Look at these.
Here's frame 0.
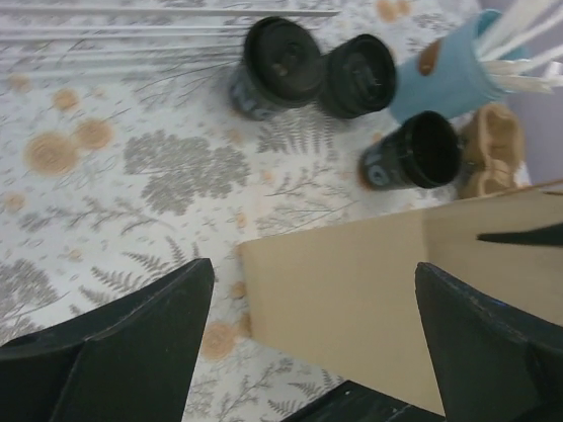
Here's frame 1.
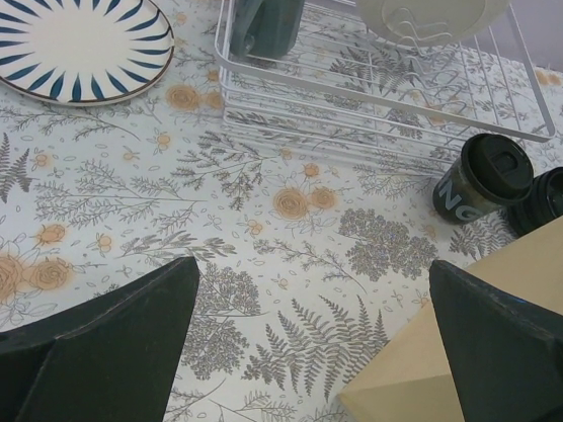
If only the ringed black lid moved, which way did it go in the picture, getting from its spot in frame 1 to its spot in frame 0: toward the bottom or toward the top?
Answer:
toward the top
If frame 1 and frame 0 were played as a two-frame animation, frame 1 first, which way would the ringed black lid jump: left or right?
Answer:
left
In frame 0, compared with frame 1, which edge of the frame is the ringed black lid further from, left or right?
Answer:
right
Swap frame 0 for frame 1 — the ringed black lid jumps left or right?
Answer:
right
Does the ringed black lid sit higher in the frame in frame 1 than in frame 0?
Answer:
no
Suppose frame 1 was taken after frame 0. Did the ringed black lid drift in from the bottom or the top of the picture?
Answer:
the top
